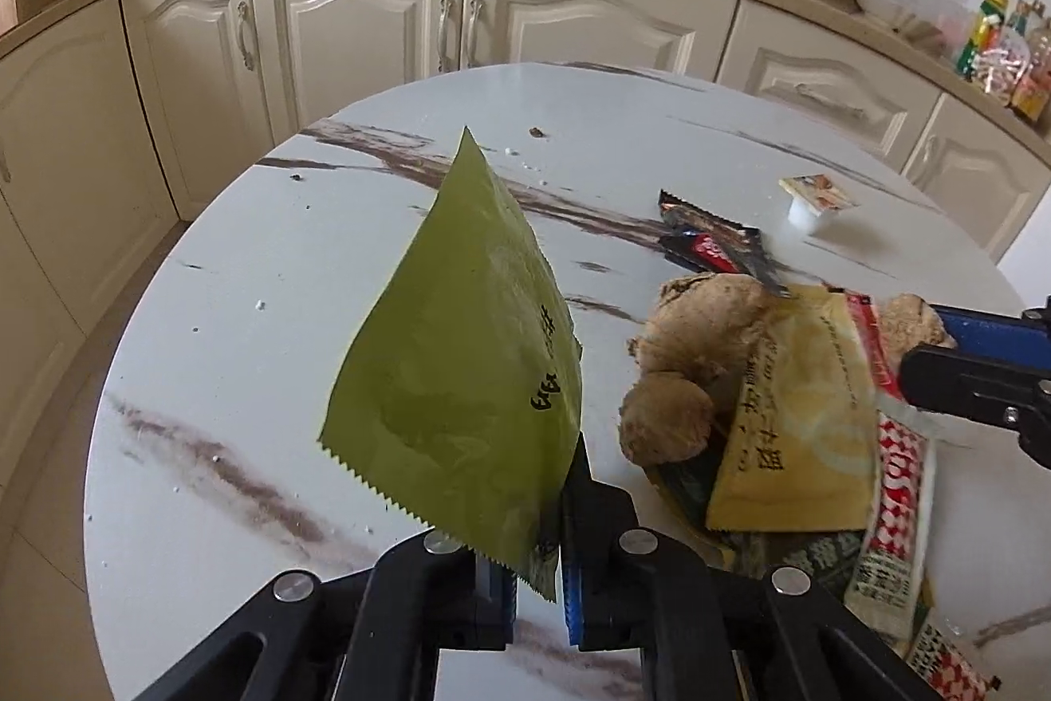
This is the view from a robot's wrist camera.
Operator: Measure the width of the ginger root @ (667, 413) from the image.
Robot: 2.8 cm.
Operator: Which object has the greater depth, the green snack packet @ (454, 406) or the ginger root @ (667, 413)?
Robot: The ginger root.
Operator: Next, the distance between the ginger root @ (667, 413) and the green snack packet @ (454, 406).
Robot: 9.5 cm.
